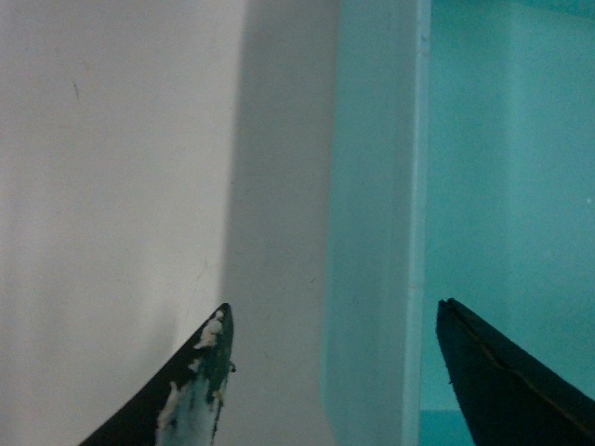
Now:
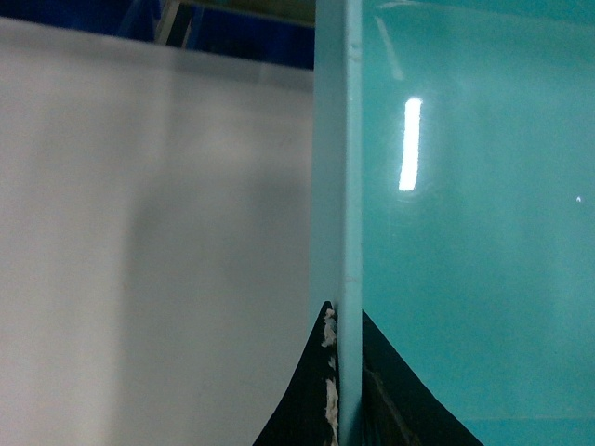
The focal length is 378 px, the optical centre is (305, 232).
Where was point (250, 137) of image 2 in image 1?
out of view
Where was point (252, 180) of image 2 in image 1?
out of view
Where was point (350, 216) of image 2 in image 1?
moved
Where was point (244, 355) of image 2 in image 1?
[278, 211]
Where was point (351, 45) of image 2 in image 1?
moved
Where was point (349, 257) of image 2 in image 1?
moved
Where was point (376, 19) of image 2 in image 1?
out of view
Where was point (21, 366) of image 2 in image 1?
out of view
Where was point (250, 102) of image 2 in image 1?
out of view
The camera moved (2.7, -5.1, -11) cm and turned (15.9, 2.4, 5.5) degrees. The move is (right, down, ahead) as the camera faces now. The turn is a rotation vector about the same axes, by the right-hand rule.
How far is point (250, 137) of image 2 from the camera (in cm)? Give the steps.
In image 1: out of view, so can't triangulate
Depth ≈ 34.3 cm
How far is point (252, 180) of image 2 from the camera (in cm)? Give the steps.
In image 1: out of view, so can't triangulate
Depth ≈ 32.8 cm
